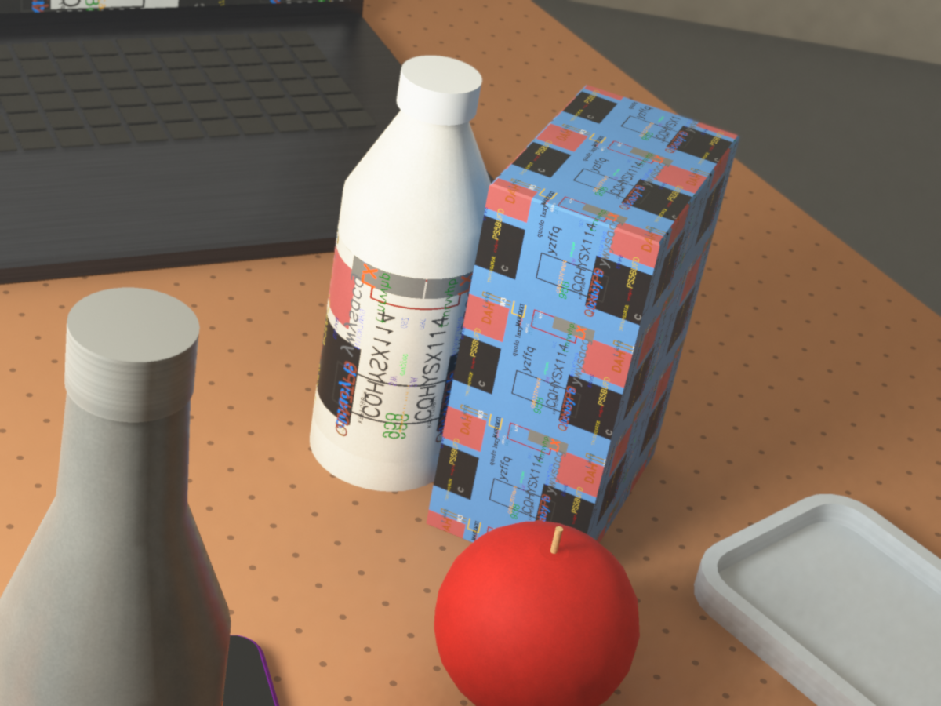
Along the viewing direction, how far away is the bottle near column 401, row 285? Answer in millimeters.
701
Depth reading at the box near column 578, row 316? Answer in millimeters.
668
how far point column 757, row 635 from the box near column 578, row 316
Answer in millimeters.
146
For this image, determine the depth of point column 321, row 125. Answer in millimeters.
977
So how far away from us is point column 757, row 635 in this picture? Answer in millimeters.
709
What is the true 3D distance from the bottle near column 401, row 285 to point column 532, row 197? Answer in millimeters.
74
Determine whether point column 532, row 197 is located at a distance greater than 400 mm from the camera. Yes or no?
Yes.
